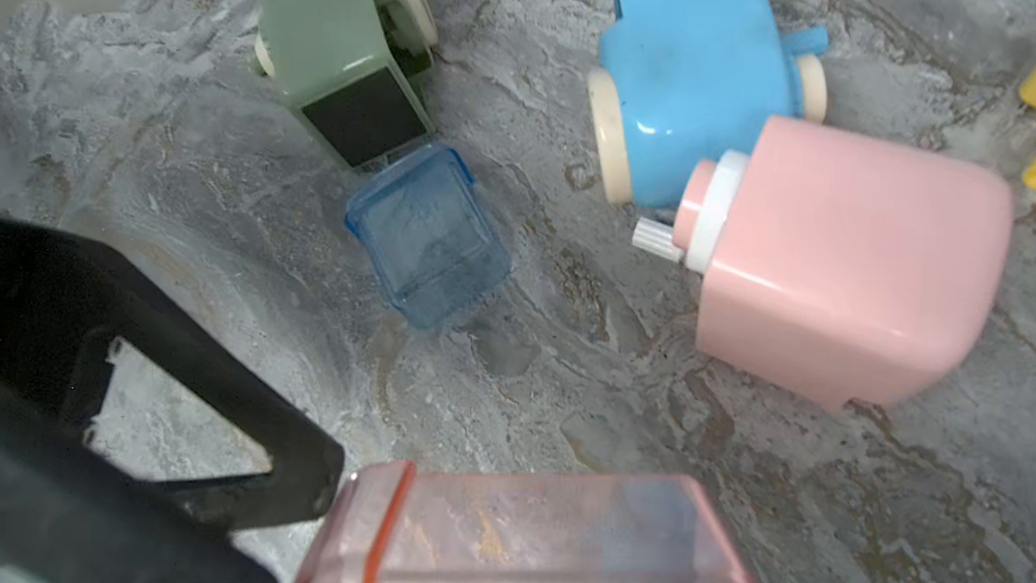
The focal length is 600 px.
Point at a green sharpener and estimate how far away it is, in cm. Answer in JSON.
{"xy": [338, 42], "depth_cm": 24.0}
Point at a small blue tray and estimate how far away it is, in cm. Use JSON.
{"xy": [430, 236], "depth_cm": 24.1}
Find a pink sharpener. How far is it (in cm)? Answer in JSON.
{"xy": [848, 272], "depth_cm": 15.0}
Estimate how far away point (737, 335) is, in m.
0.189
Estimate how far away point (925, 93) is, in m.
0.240
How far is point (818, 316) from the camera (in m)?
0.155
